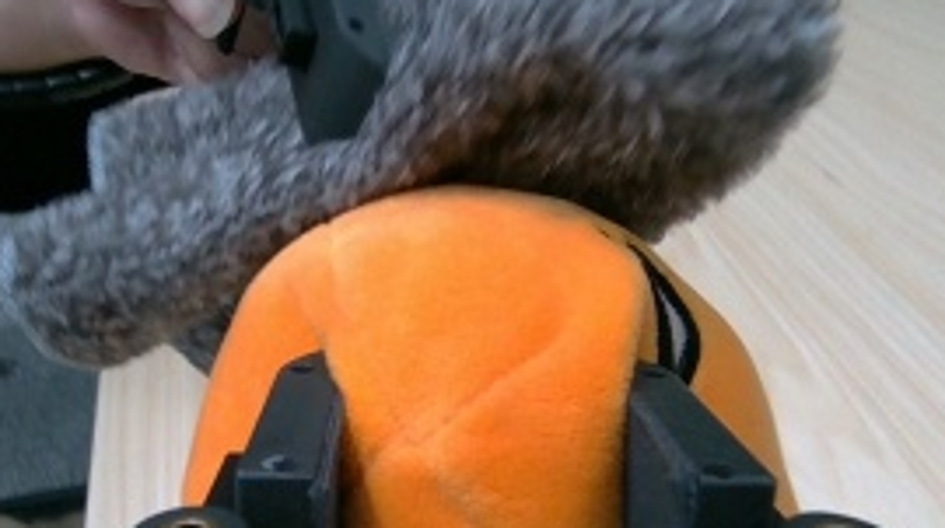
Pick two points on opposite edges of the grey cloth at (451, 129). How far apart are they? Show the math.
Actual size ≈ 13.8 cm
Opposite edges: (1, 257), (836, 20)
Size in the image = sqrt((836 - 1)^2 + (257 - 20)^2) = 868 px
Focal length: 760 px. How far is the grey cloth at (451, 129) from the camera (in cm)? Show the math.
Depth = focal length * actual size / size in the image = 760 * 13.8 / 868 = 12.1 cm
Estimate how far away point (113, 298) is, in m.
0.136
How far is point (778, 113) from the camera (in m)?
0.113
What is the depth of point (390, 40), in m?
0.123
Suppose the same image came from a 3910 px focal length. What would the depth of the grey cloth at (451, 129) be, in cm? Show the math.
Depth = focal length * actual size / size in the image = 3910 * 13.8 / 868 = 62.2 cm
